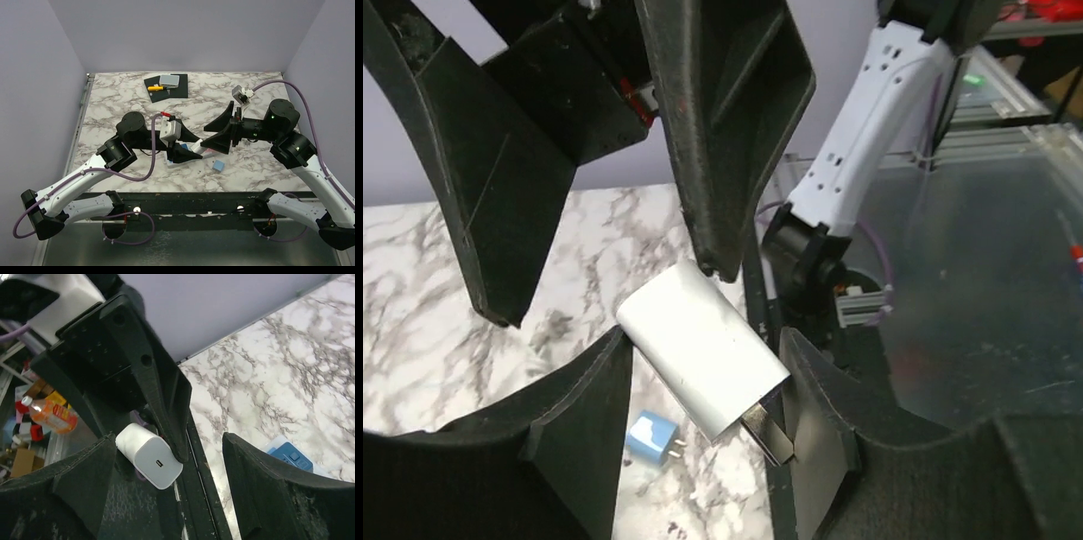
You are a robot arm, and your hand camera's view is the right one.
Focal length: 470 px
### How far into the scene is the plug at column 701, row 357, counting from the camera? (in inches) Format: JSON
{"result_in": 4.5}

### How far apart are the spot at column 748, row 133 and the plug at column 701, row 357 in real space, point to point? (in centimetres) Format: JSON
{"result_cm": 6.6}

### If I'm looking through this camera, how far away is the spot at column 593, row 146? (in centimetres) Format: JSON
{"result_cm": 18.6}

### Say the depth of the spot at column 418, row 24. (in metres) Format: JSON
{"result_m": 0.146}

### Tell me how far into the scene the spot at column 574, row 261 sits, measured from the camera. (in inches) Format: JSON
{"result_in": 26.2}

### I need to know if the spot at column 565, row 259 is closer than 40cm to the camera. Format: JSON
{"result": false}

